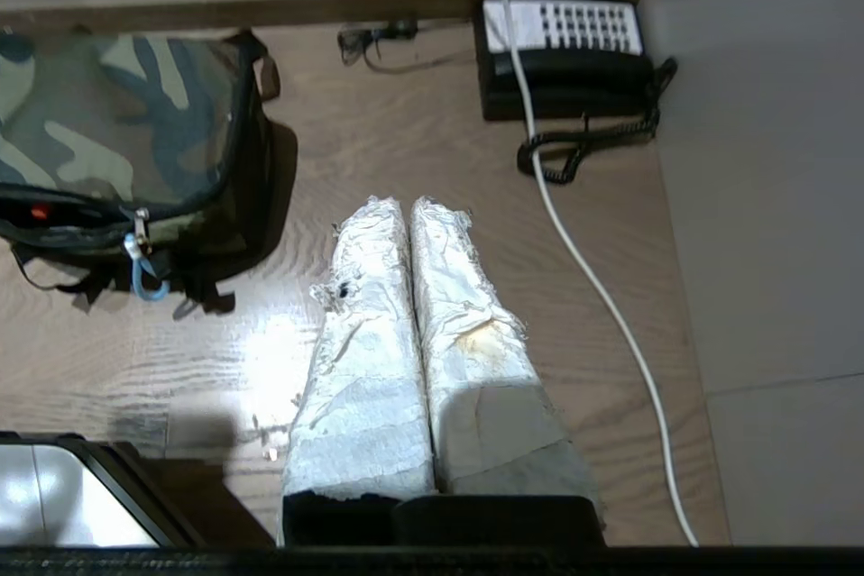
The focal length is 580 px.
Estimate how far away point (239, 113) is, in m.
0.589
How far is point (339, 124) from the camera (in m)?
0.767
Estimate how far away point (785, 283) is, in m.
0.509
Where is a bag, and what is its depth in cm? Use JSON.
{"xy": [97, 149], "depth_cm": 57.3}
